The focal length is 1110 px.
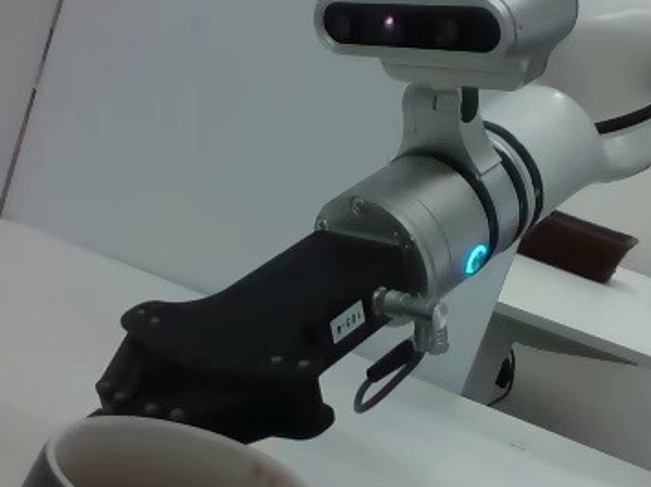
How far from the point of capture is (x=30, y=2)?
2.676 ft

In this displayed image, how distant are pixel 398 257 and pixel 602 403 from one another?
2013 mm

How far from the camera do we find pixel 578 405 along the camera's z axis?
2370 mm

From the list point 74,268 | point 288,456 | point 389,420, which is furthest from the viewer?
point 74,268

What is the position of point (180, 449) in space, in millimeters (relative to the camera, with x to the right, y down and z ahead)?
(-43, 61, 330)

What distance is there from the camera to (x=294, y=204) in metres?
0.85

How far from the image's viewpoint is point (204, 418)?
388 mm

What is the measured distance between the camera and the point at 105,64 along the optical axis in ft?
2.83

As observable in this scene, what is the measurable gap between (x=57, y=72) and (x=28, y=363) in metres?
0.34

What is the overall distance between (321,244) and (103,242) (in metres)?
0.46

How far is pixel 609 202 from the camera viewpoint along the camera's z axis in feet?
7.62

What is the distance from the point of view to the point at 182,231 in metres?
0.87

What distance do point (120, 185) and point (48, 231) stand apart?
2.83 inches

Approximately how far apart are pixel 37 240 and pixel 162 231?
0.10 m

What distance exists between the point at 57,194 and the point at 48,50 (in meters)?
0.11

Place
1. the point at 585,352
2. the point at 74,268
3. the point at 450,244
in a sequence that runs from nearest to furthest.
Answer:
1. the point at 450,244
2. the point at 74,268
3. the point at 585,352

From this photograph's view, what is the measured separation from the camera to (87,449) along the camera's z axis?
1.028 ft

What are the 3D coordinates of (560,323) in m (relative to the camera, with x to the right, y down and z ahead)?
(0.330, 0.112, 1.573)

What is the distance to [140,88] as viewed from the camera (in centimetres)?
86.1

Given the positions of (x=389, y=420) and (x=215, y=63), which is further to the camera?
(x=215, y=63)

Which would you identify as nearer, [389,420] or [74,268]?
[389,420]

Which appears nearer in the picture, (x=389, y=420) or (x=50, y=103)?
(x=389, y=420)

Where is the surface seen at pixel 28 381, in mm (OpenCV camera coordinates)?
(-153, 71, 574)
